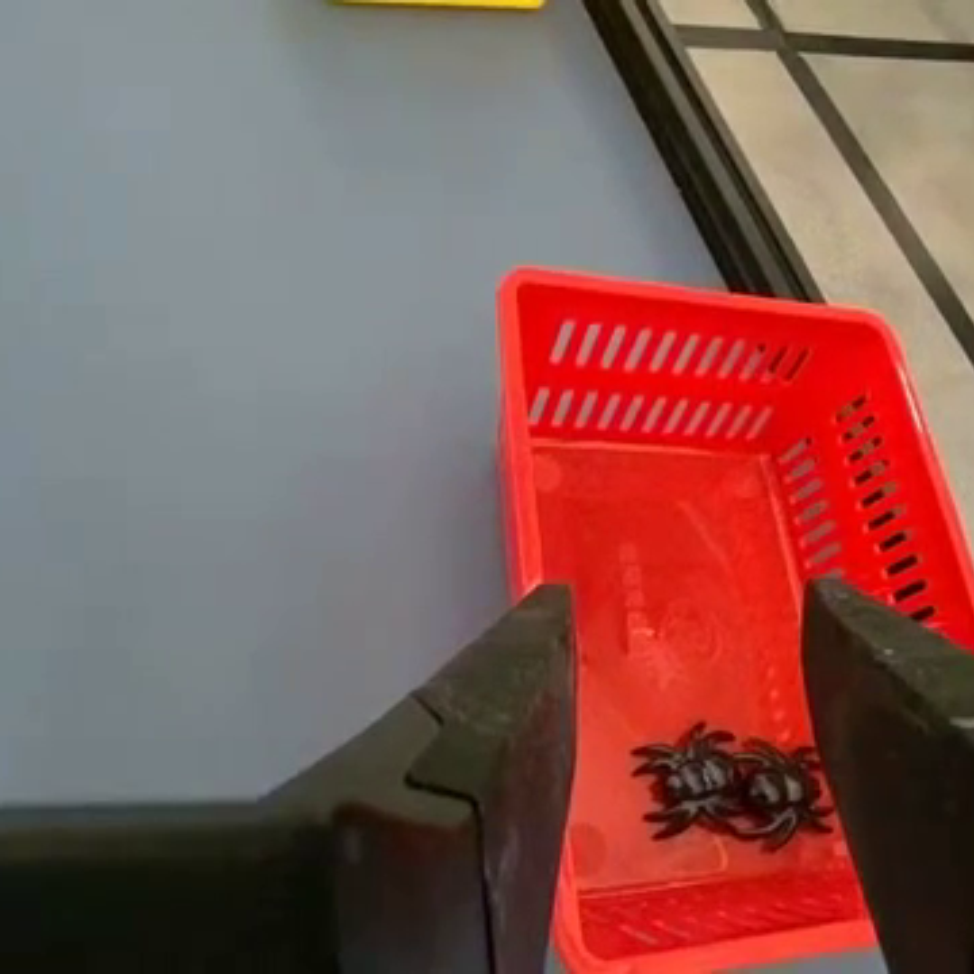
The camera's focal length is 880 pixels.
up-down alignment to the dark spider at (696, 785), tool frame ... 9 centimeters down
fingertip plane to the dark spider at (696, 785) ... 8 centimeters
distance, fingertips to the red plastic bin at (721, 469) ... 17 centimeters
